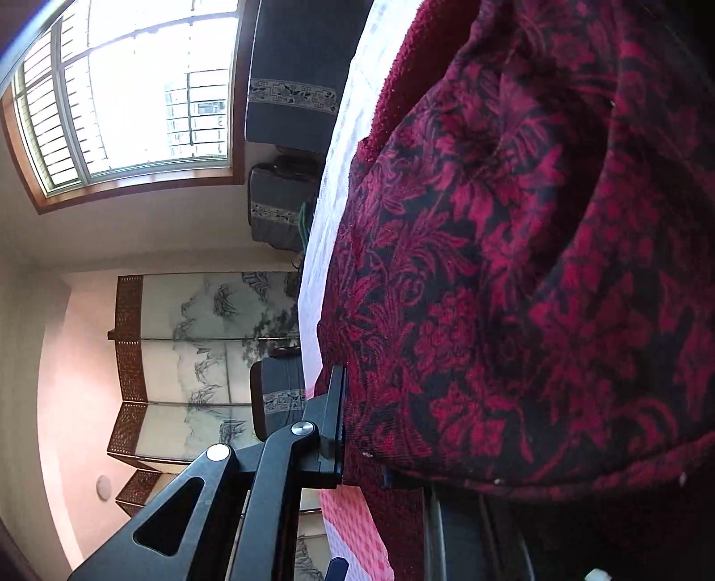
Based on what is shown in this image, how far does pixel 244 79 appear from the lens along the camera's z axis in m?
0.838

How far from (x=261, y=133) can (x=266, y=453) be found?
1.289m

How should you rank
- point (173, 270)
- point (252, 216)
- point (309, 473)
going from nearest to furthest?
point (309, 473) < point (252, 216) < point (173, 270)

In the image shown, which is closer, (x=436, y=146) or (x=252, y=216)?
(x=436, y=146)

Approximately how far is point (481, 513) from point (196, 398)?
2.084 meters

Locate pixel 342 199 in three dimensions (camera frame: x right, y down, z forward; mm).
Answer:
(-15, -111, 278)

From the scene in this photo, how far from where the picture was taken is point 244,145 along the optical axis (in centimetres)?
117.5

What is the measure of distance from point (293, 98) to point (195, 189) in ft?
2.926

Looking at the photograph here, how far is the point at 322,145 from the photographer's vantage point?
1067mm

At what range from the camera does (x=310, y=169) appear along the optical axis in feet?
4.142

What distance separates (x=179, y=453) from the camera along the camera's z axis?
1390 millimetres

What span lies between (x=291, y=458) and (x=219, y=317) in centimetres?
200.1

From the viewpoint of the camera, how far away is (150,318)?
1.619 m

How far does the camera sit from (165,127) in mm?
1081

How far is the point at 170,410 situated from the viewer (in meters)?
1.543

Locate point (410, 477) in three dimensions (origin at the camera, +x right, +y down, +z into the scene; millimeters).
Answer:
(17, 55, 73)

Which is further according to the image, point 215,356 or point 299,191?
point 215,356

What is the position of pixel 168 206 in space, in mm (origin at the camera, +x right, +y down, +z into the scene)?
(-1214, -628, 1391)

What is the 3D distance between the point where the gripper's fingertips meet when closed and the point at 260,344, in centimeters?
190.3

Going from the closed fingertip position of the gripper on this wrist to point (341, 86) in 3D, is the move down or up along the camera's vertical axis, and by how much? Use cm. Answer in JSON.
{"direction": "up", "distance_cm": 86.7}

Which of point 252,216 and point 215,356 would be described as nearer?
point 252,216

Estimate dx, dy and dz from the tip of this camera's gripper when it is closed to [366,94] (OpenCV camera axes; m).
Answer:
(0.008, -0.229, 0.070)

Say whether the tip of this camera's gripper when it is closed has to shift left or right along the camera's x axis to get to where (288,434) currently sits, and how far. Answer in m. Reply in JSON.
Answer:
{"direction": "left", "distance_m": 0.023}

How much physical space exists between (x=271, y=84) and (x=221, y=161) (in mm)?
771

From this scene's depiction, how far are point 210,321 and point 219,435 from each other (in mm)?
815

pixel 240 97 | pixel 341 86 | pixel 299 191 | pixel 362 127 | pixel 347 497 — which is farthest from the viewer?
pixel 299 191

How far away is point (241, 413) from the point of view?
5.662 feet
